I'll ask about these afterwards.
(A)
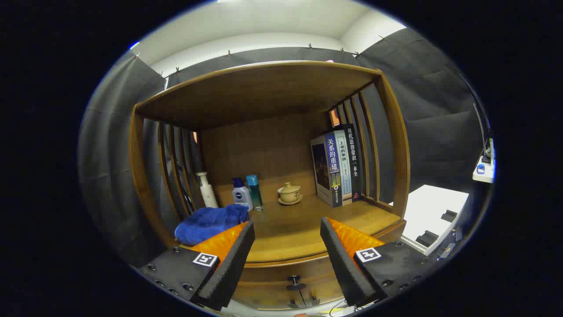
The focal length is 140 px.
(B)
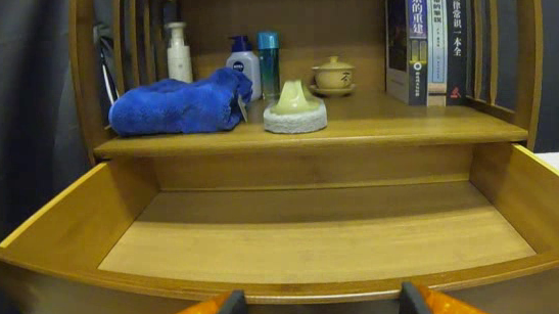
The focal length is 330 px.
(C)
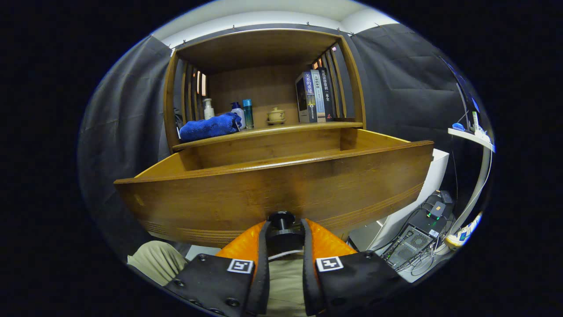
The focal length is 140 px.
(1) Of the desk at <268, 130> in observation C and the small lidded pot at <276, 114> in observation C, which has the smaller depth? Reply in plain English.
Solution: The desk is nearer the lens.
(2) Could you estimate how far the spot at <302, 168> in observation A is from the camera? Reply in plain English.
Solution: Roughly 22.4 in from the viewpoint.
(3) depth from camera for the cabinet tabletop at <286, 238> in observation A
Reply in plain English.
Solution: I'd say 11.4 in.
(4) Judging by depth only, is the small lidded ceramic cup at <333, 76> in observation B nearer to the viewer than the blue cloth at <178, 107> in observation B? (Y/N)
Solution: N.
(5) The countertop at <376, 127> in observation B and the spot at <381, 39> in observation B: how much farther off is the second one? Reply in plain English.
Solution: Something like 9.9 in.
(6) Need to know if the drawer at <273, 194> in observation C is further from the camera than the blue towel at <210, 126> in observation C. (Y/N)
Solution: N.
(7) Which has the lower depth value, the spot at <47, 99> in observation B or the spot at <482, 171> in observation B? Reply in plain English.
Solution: the spot at <482, 171> in observation B
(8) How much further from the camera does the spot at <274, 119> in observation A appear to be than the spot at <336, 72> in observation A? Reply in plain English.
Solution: 12.9 in farther.
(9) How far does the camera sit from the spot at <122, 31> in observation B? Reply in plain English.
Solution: Looks like 16.9 in.
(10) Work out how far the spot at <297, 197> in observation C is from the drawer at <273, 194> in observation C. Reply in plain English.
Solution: Approximately 1.0 in.
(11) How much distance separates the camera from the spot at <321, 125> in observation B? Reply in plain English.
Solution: 15.3 in, roughly.
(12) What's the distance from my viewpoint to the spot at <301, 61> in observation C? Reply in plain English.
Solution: Roughly 21.4 in from the viewpoint.
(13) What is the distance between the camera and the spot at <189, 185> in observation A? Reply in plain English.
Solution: 15.1 in.
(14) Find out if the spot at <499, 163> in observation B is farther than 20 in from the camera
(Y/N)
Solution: N.
